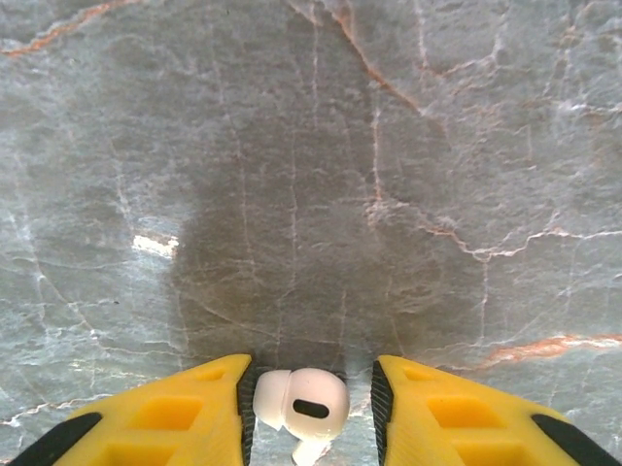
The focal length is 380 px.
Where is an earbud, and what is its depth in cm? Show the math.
Position in the image: (305, 402)
Endpoints: (277, 371), (332, 439)
Apparent size = √((332 - 277)² + (439 - 371)²) = 87 px
Physical size ≈ 1.9 cm
Depth = focal length × physical size / apparent size = 380 × 1.9 / 87 = 8.3 cm
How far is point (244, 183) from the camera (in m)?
0.074
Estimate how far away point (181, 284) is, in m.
0.082
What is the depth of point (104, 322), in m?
0.086
